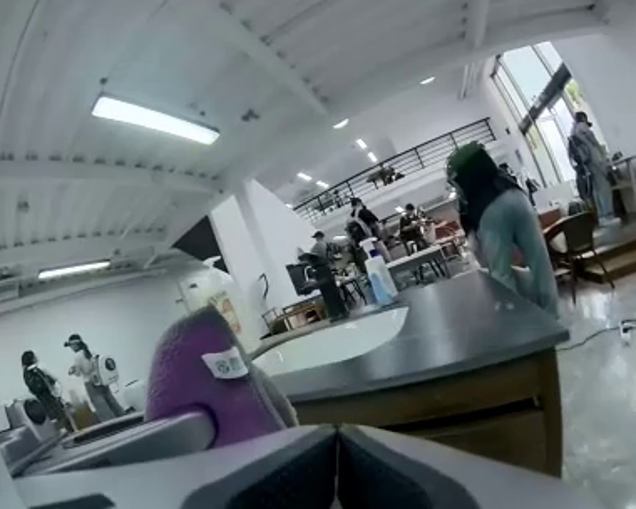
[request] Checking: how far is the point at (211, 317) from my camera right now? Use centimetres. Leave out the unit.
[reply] 13.4
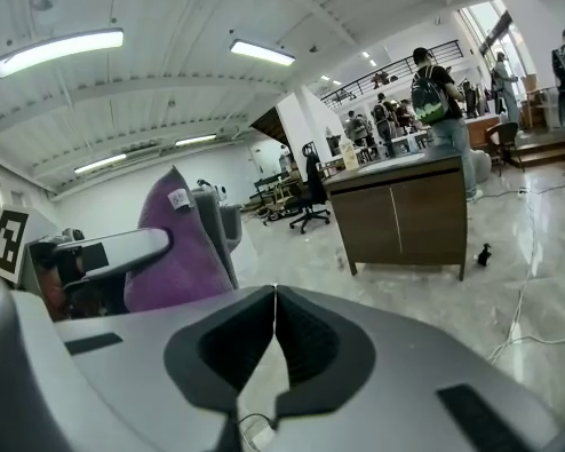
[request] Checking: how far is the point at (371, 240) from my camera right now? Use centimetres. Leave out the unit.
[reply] 108.3
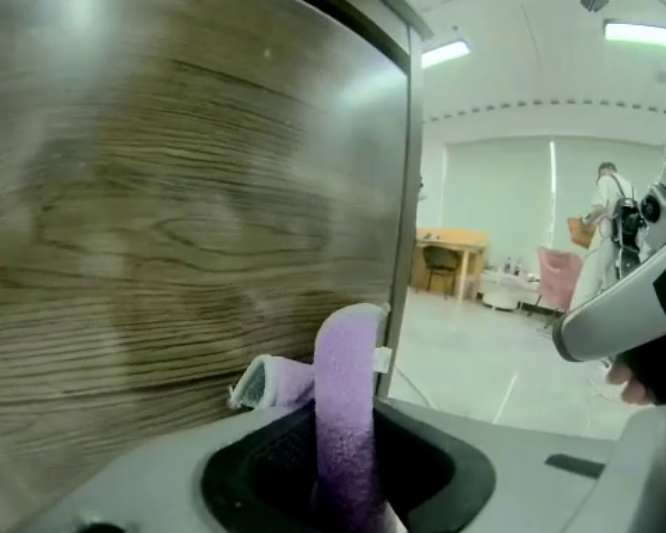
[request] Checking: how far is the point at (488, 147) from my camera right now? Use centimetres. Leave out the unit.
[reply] 276.9
